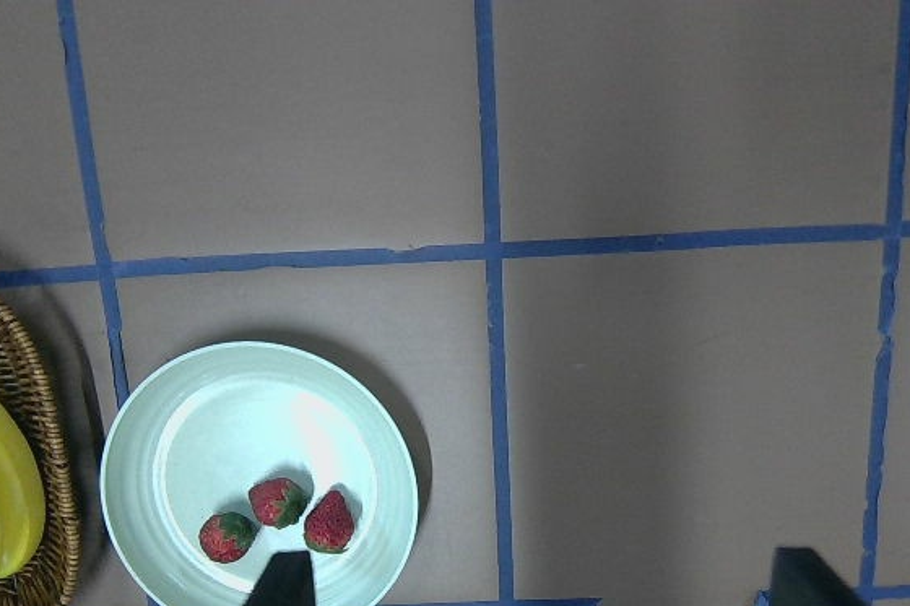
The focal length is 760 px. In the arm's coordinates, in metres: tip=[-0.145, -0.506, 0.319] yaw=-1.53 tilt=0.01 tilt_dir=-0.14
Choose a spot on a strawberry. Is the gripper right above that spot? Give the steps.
Strawberry: at (330, 520)
Going straight down, the gripper lands at: (515, 351)
Offset right in the picture: about -0.116 m
Offset up in the picture: about -0.100 m
Picture right, in the arm's axes = (cos(yaw), sin(yaw)) = (cos(-1.53), sin(-1.53)) = (0.041, -0.999)
Picture up, in the arm's axes = (-sin(yaw), cos(yaw)) = (0.999, 0.041)
Move = offset right * picture right + offset up * picture up = -0.116 * (0.041, -0.999) + (-0.100) * (0.999, 0.041) = (-0.105, 0.112) m
New position = tip + move = (-0.145, -0.506) + (-0.105, 0.112) = (-0.250, -0.394) m
Length of the move = sqrt((-0.105)^2 + 0.112^2) = 0.154 m
Lined up (within 0.02 m)? 0.154 >= 0.02, so no
